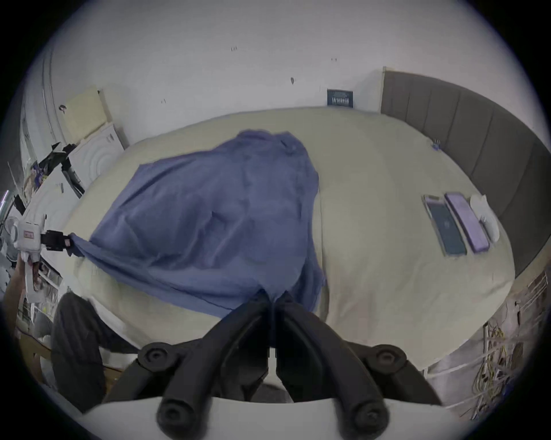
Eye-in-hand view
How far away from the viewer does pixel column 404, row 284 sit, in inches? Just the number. 6.9
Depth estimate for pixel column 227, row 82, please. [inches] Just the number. 31.2
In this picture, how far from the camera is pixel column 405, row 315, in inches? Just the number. 5.8
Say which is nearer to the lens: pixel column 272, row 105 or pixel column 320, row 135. pixel column 320, row 135
